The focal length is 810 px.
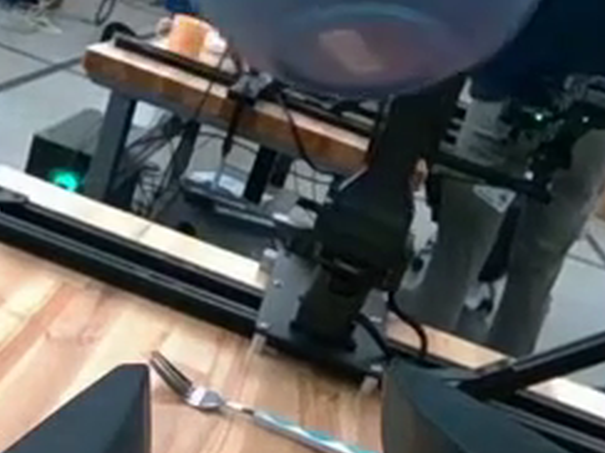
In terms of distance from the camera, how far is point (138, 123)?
7.417 ft

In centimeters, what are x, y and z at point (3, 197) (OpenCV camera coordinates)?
(-30.6, -3.0, 79.6)

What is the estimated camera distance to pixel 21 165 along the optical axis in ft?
10.539

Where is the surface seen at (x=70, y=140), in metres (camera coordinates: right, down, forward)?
(-0.631, -0.233, 2.142)

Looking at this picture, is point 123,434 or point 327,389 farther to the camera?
point 327,389

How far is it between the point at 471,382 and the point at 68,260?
1.282ft

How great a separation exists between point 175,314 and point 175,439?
0.187 m

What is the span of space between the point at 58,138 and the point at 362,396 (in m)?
1.626

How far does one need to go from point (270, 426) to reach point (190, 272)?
221mm

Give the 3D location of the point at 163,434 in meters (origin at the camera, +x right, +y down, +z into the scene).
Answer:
(-0.101, 0.149, 0.566)

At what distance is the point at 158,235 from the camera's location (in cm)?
86.5

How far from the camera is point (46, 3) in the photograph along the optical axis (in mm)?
5217

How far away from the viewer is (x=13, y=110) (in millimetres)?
3845

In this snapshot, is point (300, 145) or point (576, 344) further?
point (300, 145)

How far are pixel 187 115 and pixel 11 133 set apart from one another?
6.882 ft

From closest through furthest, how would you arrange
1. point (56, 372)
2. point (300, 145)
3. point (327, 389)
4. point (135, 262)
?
point (56, 372) < point (327, 389) < point (135, 262) < point (300, 145)

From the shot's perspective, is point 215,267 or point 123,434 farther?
point 215,267

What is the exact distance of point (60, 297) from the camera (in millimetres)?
689

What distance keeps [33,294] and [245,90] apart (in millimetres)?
1121

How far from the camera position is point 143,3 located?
531.0 centimetres

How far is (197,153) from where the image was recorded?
9.005 ft

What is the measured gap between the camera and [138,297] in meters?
0.742

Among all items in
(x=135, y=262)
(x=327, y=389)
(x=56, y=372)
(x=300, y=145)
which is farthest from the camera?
(x=300, y=145)
